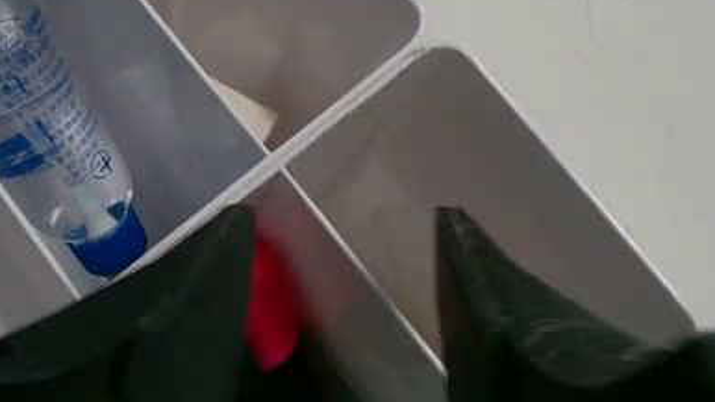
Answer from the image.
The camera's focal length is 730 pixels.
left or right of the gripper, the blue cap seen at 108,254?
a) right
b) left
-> b)
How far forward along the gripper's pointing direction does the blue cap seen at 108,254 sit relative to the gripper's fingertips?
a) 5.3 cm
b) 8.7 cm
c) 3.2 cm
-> c)
